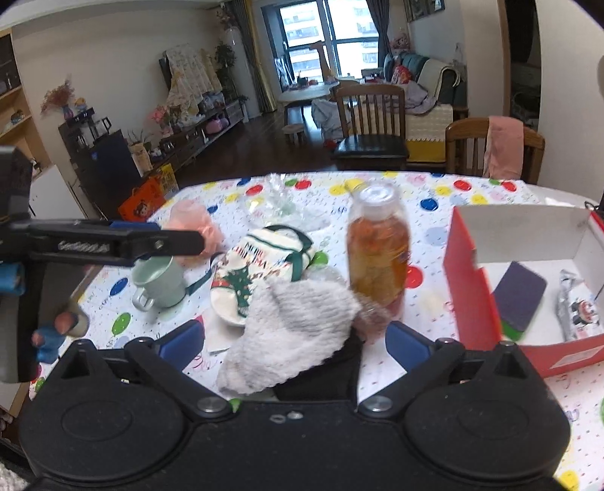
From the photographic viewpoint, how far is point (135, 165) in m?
2.16

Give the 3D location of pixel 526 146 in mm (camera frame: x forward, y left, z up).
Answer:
(739, -875, 420)

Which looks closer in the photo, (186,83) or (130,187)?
(130,187)

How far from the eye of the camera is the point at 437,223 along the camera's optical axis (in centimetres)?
45.2

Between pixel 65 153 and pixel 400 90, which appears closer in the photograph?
pixel 400 90

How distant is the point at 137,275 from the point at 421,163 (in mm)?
1878

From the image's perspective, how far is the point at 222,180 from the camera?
2615 mm

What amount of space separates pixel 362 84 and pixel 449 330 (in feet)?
5.50

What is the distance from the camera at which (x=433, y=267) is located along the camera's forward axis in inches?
15.04

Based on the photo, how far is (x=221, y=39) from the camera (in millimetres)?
3462

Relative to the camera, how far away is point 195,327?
13.1cm

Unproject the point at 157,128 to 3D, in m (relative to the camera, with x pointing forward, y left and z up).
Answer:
(2.708, 1.592, 1.479)

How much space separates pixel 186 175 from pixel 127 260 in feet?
10.43

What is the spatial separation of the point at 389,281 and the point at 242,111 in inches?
177.80

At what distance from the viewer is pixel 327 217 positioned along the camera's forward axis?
20.73 inches

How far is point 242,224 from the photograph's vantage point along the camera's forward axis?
22.47 inches

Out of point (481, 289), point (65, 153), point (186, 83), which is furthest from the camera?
point (186, 83)

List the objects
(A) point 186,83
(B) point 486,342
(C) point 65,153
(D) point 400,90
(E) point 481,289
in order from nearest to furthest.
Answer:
1. (B) point 486,342
2. (E) point 481,289
3. (D) point 400,90
4. (C) point 65,153
5. (A) point 186,83

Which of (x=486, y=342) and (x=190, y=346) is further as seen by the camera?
(x=486, y=342)

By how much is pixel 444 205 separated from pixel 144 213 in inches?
94.32

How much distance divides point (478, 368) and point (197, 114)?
3.97 meters

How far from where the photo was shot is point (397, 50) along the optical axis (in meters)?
3.23

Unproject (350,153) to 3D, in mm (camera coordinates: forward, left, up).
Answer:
(1456, -297, 566)
